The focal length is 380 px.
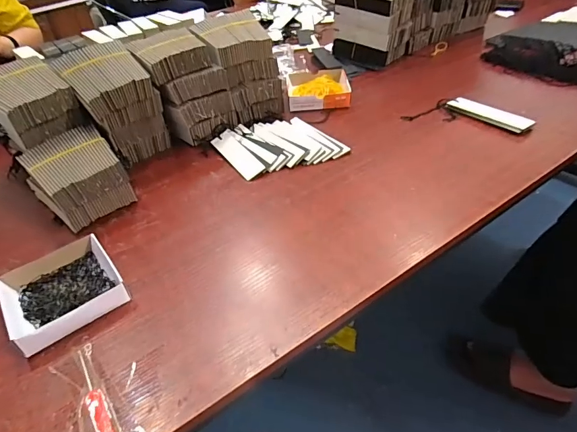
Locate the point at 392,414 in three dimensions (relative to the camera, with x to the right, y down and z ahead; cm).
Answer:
(25.6, 49.5, 96.9)

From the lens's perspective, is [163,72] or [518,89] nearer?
[163,72]

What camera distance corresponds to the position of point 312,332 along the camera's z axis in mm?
346

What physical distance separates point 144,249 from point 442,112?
51.8 centimetres

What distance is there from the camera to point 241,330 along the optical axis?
13.72 inches

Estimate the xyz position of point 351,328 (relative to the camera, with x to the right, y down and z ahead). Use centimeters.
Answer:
(18.2, 33.4, 114.2)

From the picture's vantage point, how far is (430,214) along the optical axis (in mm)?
465

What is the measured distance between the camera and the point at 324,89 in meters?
0.706

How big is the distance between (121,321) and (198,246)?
118 millimetres

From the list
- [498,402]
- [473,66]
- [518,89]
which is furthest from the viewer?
[498,402]

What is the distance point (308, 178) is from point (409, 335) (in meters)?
0.702

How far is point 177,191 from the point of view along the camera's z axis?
1.739 feet

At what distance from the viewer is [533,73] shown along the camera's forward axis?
752mm

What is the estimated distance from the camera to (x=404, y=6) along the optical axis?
0.784m

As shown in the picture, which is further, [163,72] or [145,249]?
[163,72]

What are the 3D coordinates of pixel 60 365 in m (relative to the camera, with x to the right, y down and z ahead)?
(-0.205, 0.135, 0.327)

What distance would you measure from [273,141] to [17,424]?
44.9 centimetres

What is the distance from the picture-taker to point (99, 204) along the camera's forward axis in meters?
0.469

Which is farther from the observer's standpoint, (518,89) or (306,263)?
(518,89)

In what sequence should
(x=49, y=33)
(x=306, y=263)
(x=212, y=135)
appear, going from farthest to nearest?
(x=49, y=33), (x=212, y=135), (x=306, y=263)

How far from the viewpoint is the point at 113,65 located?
0.534 m

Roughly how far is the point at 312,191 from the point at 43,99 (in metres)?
0.376

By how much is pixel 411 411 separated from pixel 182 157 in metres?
0.835
